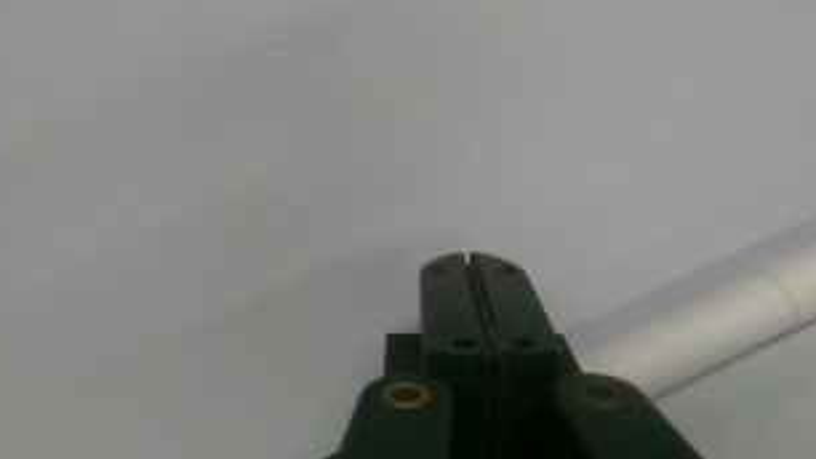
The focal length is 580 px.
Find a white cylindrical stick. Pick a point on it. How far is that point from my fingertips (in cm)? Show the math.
Where the fingertips would meet: pixel (455, 308), depth ≈ 11.4 cm
White cylindrical stick: pixel (761, 308), depth ≈ 11.1 cm
Ahead = object depth - fingertip depth = 11.1 - 11.4 = -0.3 cm
Right of the fingertips ≈ 5.9 cm
Down from the fingertips ≈ 0.0 cm
Distance = sqrt(ahead^2 + right^2 + down^2) = sqrt((-0.3)^2 + 5.9^2 + 0.0^2) = 5.9 cm
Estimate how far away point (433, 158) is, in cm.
13.2
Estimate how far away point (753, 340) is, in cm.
11.1
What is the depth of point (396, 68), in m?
0.140
